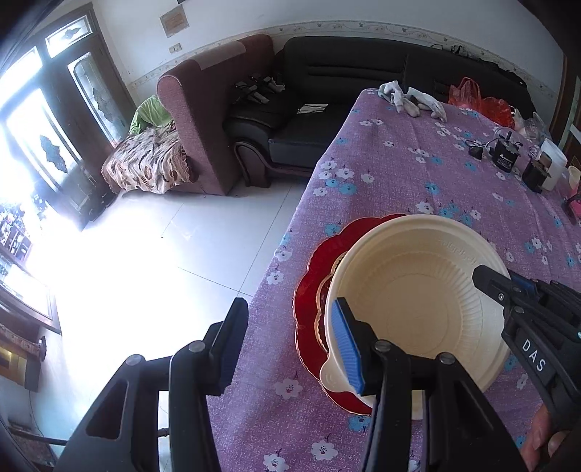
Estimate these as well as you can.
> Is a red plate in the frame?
yep
